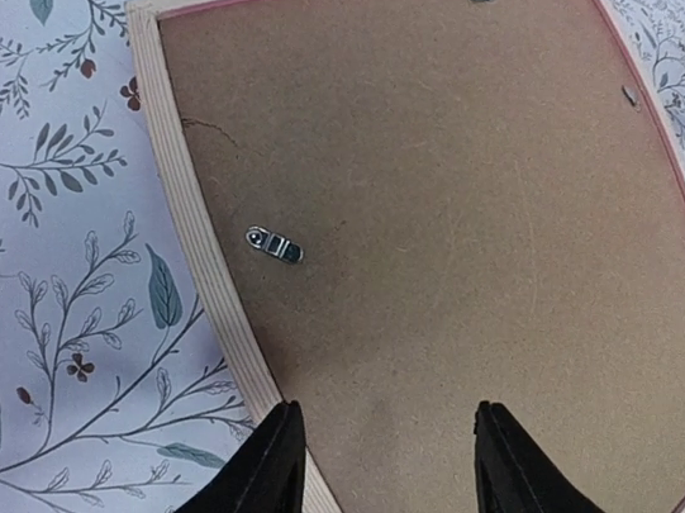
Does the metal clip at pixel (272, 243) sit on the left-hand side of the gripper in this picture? yes
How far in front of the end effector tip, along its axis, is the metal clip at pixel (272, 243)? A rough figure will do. 8 centimetres
